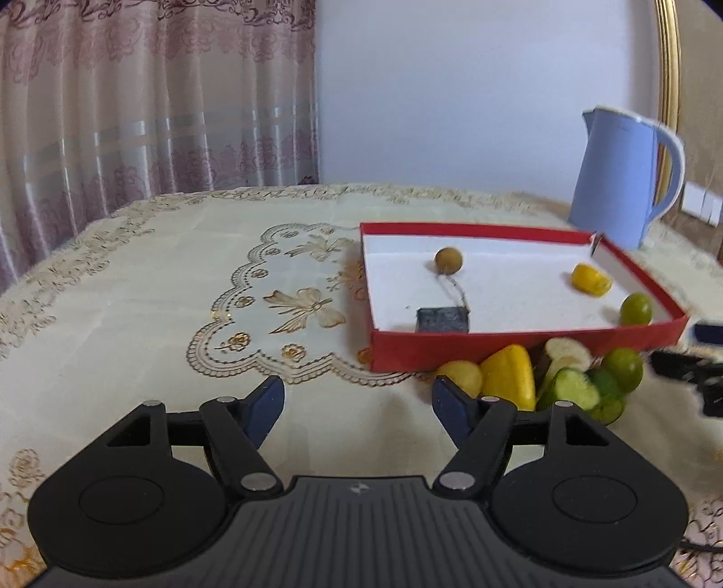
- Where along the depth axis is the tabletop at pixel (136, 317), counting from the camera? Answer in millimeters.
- 257 mm
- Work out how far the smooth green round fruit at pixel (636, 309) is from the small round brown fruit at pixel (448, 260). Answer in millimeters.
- 191 mm
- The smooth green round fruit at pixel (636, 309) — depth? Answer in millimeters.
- 232 mm
